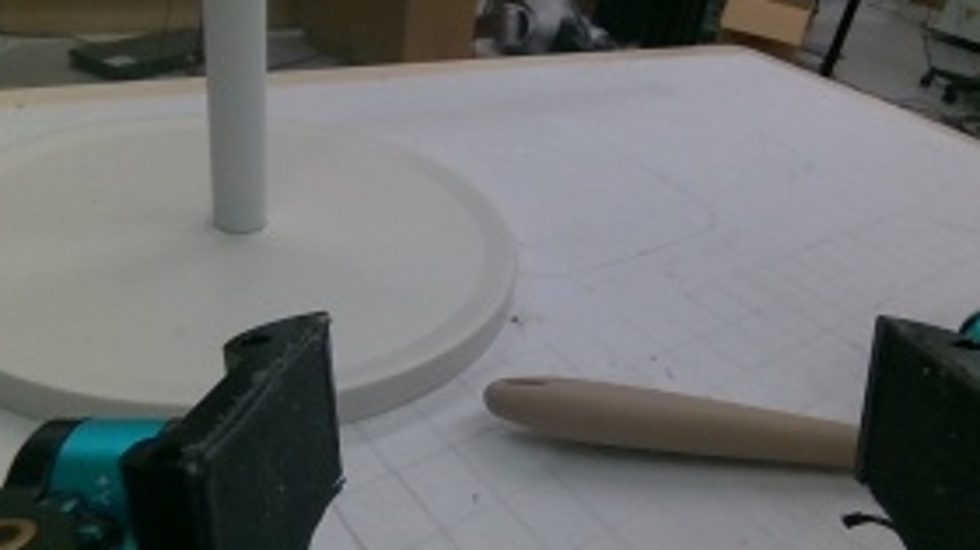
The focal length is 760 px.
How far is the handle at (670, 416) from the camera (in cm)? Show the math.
Physical size ≈ 1.7 cm
Opposite edges: (666, 449), (673, 394)
Size in pixels = √((673 - 666)² + (449 - 394)²) = 55 px
Distance from the camera = focal length · physical size / size in pixels = 760 · 1.7 / 55 = 23.5 cm
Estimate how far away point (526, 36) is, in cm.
249.0
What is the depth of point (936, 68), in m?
3.595
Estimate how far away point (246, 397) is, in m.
0.077
